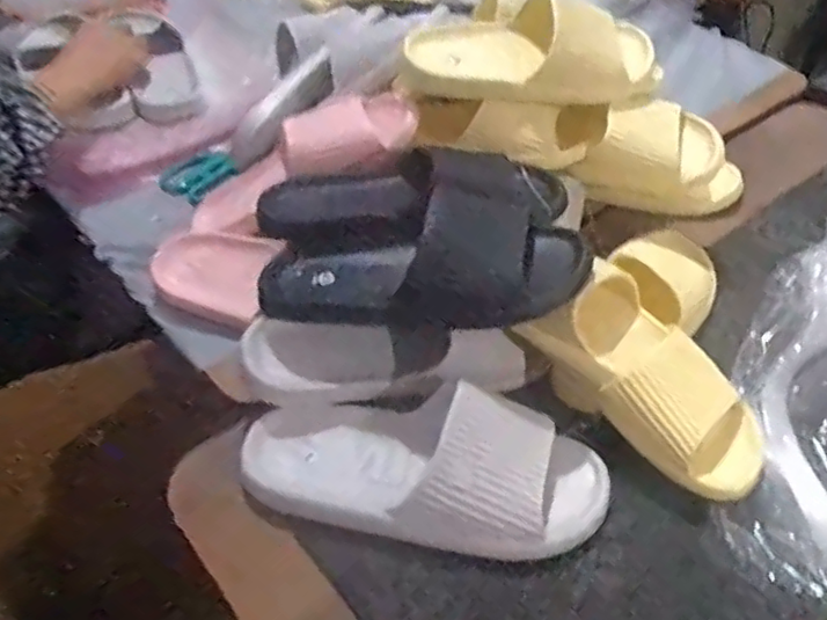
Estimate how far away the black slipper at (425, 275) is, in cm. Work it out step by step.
Opposite edges: (271, 264), (589, 275)
Physical span parallel to the image plane ≈ 25.5 cm
Apparent span = √((589 - 271)² + (275 - 264)²) = 318 px
Focal length ≈ 740 px
Depth = focal length · physical span / apparent span = 740 · 25.5 / 318 = 59.3 cm
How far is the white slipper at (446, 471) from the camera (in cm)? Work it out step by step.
Opposite edges: (249, 427), (609, 501)
Physical span parallel to the image plane ≈ 28.1 cm
Apparent span = √((609 - 249)² + (501 - 427)²) = 368 px
Depth = focal length · physical span / apparent span = 740 · 28.1 / 368 = 56.5 cm
